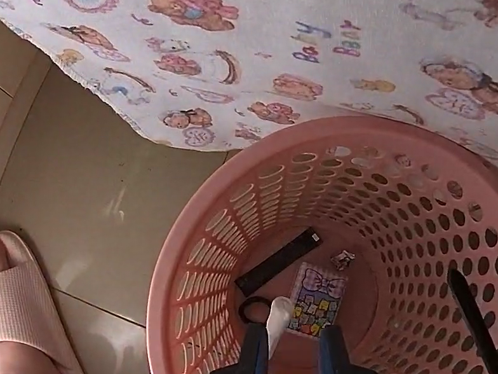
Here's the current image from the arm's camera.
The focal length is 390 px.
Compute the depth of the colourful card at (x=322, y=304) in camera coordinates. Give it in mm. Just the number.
393
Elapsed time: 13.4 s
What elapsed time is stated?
The stated elapsed time is 13.4 s.
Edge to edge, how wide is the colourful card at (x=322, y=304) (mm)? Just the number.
52
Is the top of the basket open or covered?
The top of the basket is open.
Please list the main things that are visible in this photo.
Basket, dark bar, colourful patterned item, black ring, white object, bear-print cloth, slipper, tiled floor, gripper fingers
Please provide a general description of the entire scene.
A pink perforated plastic basket stands on a tiled floor and holds a few small items, including a dark bar and a colourful patterned item. A white cloth printed with bears hangs beside it, and part of a person's foot in a slipper is visible at the left edge. Dark gripper fingers extend into view at the bottom.
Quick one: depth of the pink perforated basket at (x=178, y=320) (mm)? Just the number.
213
